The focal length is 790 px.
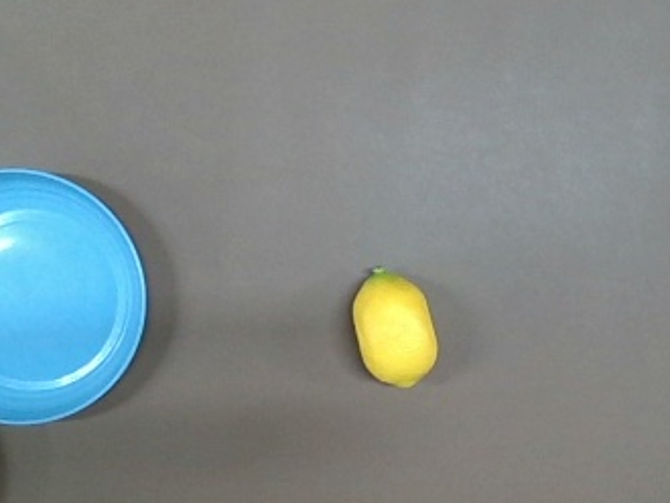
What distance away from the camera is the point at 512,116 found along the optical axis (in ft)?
2.04

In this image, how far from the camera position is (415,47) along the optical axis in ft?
2.04

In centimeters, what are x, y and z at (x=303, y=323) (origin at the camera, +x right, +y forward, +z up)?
(-2.4, 63.4, -5.8)

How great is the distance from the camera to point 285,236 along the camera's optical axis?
633 millimetres

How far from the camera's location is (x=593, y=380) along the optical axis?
62.3 cm

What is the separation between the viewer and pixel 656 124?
0.61 meters

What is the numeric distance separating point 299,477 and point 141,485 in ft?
0.42

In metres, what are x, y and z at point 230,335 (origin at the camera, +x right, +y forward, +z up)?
(-0.083, 0.638, -0.068)

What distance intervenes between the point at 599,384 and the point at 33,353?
455 mm

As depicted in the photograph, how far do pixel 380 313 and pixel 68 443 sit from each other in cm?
28.2

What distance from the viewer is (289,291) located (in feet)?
2.08

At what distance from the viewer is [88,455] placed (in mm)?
646

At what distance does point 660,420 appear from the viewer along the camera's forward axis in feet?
2.04

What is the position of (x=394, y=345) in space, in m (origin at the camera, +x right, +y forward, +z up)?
(0.044, 0.571, -0.069)

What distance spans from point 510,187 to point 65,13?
1.233ft

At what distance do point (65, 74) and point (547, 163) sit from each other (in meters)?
0.39

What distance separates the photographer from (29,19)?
0.64 meters

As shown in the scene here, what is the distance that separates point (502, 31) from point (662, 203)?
0.19 m
